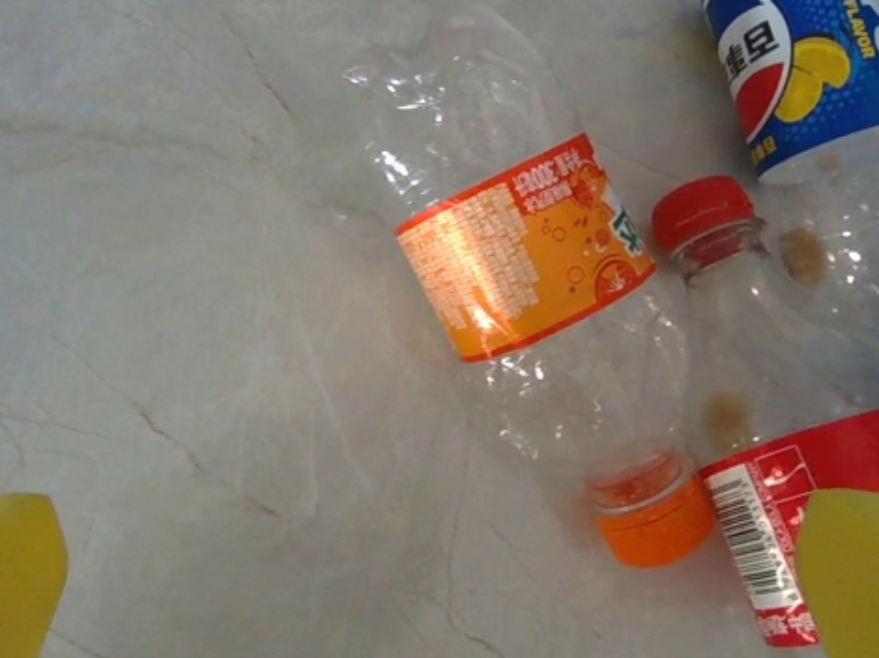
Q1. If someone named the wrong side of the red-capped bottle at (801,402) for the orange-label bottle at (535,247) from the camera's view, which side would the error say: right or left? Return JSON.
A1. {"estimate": "right"}

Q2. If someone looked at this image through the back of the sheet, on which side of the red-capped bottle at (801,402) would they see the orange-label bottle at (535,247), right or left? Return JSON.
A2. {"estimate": "right"}

